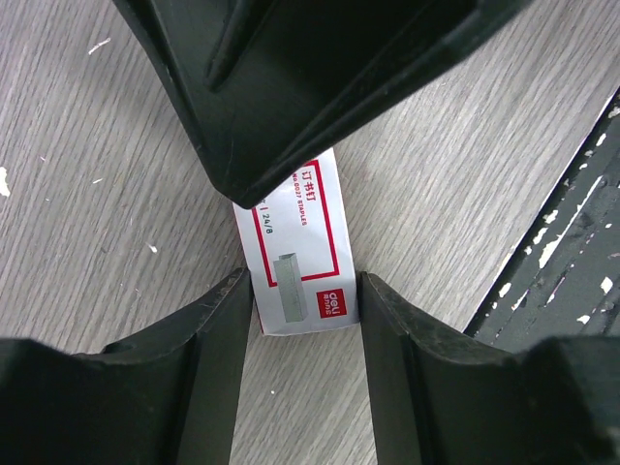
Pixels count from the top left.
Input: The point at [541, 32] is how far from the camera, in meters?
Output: 0.136 meters
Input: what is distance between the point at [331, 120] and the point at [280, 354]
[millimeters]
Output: 116 millimeters
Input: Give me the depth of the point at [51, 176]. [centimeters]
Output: 14.5 centimeters
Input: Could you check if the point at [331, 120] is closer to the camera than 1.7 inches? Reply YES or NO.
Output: NO
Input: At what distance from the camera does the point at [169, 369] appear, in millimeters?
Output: 61 millimeters
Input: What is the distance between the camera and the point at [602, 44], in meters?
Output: 0.137 meters
